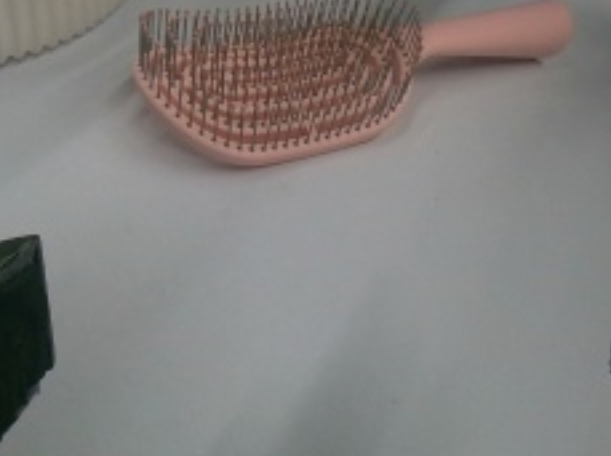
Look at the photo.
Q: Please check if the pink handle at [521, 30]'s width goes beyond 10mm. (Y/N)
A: Y
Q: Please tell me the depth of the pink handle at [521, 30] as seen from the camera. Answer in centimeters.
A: That's 28.3cm.
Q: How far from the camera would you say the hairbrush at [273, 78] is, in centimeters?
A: Somewhere near 24.1cm.
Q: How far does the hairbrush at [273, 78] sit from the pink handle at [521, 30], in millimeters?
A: About 133mm.
